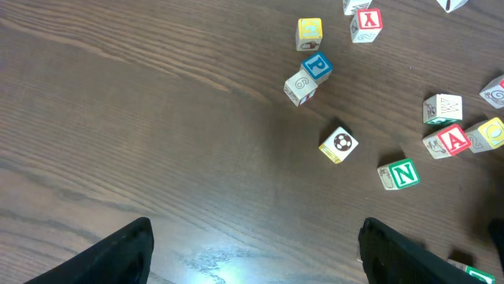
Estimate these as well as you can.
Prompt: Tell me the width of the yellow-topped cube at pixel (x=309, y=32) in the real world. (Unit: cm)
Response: 3.4 centimetres

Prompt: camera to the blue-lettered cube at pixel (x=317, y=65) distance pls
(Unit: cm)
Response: 32.4 centimetres

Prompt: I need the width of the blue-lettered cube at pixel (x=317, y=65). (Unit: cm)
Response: 3.4 centimetres

